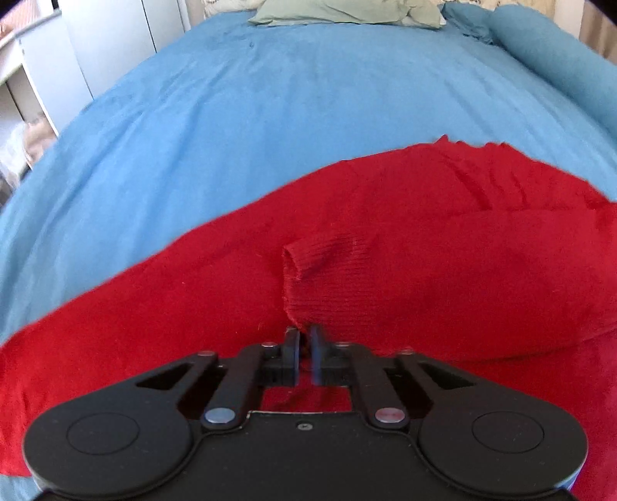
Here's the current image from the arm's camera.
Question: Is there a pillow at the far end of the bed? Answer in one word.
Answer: Yes

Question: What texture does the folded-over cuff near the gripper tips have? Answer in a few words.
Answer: Ribbed knit

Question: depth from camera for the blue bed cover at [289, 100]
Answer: approx. 11.8 inches

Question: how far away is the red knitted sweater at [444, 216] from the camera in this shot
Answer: approx. 7.1 inches

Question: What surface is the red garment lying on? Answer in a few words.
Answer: A bed with a blue cover

